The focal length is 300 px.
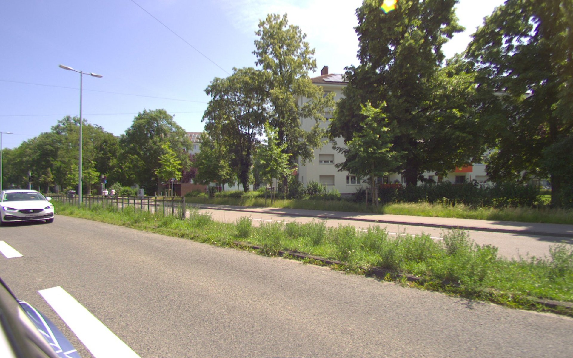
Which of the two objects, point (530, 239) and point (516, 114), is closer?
point (530, 239)

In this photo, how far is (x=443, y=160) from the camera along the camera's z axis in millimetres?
25256

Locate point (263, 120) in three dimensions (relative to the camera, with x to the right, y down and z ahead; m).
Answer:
(-1.73, -5.18, 27.38)

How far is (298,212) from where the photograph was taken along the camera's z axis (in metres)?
17.6

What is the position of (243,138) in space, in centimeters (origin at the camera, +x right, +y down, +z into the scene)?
(-383, -379, 2958)

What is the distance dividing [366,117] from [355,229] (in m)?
11.3

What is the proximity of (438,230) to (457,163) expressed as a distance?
16697 mm

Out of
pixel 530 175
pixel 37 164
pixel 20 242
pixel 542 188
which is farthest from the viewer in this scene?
pixel 37 164

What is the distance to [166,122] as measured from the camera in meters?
47.5

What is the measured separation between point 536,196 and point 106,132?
71.6 metres

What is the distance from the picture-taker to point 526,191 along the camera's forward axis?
49.5 feet

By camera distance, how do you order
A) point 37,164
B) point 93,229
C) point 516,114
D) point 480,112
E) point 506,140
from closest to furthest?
point 93,229 → point 480,112 → point 516,114 → point 506,140 → point 37,164

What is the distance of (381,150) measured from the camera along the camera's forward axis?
15686 mm

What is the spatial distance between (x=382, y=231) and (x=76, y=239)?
944 centimetres

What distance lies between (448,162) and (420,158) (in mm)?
2607

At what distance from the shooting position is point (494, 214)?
496 inches

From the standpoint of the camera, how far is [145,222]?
1114 centimetres

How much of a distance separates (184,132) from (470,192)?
4303 cm

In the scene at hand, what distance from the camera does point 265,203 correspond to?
22.5m

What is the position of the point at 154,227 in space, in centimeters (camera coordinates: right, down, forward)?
(-443, 166, 1037)

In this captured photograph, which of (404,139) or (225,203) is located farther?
(225,203)

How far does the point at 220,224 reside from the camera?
1012 centimetres

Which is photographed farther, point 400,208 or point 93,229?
point 400,208
